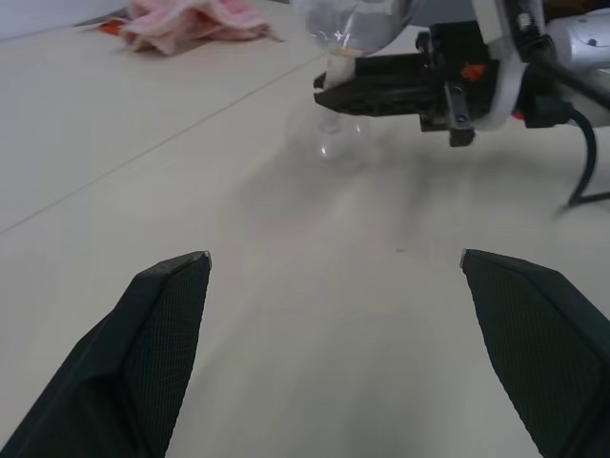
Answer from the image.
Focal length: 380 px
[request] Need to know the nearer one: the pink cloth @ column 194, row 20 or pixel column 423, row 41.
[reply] pixel column 423, row 41
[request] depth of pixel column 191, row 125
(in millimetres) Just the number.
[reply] 388
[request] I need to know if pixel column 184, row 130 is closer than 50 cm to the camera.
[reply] yes
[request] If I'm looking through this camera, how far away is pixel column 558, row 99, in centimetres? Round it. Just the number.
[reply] 24
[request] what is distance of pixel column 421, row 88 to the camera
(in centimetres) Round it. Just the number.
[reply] 24
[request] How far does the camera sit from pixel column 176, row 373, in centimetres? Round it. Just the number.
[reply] 8
